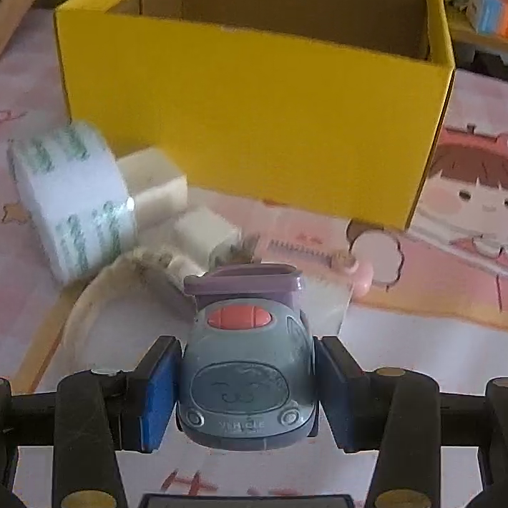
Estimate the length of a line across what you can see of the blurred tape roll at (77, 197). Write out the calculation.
Physical size ≈ 7.6 cm
Edge pixels: (47, 130), (104, 264)
Size in pixels = √((104 − 47)² + (264 − 130)²) = 146 px
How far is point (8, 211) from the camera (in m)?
0.34
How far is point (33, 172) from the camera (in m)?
0.24
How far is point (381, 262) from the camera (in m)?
0.32
